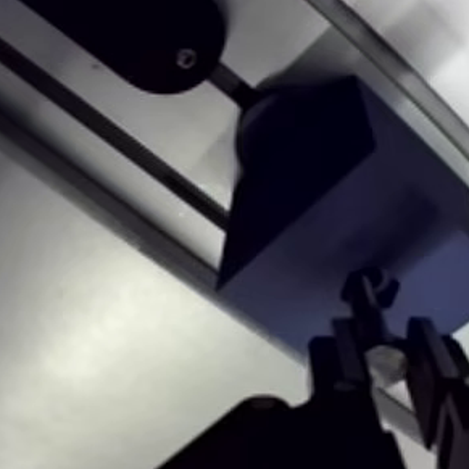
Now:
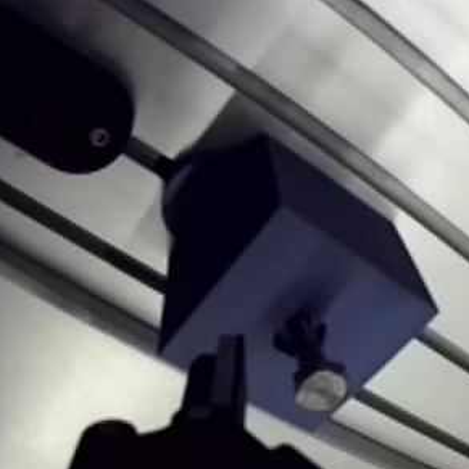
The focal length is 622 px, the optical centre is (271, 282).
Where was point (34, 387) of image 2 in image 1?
[73, 313]
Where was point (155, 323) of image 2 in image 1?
[212, 260]
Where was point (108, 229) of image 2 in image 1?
[178, 156]
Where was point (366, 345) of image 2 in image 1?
[433, 314]
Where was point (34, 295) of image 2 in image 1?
[89, 216]
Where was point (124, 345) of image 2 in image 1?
[177, 280]
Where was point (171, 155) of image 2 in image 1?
[253, 83]
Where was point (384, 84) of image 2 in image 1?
out of view
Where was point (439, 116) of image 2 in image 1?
out of view
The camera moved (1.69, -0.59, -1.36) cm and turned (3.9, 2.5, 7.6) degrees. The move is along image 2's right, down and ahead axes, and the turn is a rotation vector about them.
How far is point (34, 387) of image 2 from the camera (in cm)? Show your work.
Match in image 1: (73, 313)
Lens distortion: too large to triangulate
Depth by eye: about 30.4 cm
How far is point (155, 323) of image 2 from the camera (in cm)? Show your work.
Match in image 1: (212, 260)
Lens distortion: small
Corrected for the turn = (212, 260) rotated by (-3.9, -2.5, -7.6) degrees = (185, 312)
Disparity in x = 185 - 155 = 30 px
Pixels from centre = 185 - 271 = -86 px
Depth = (focal length * move right - pixels from centre * move ahead) / disparity = (622 * 1.69 - (-86) * (-1.36)) / 30 = (1051.18 - 116.96) / 30 = 934.22 / 30 = 31.1 cm
